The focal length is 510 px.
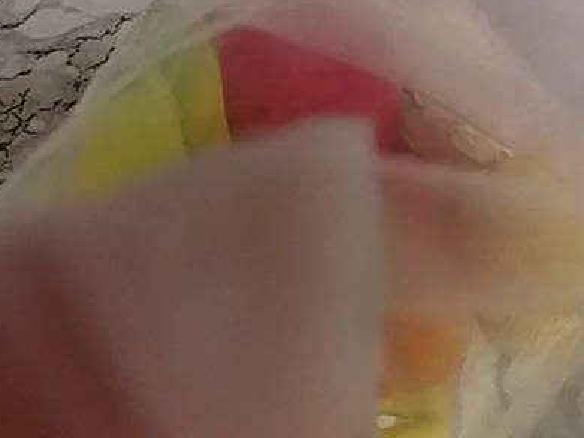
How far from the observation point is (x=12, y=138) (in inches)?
6.39

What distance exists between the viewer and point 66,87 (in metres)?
0.18

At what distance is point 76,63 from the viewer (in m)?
0.18

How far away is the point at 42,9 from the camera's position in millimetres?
173

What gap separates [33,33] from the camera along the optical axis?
6.69 inches

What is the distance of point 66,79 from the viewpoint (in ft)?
0.58
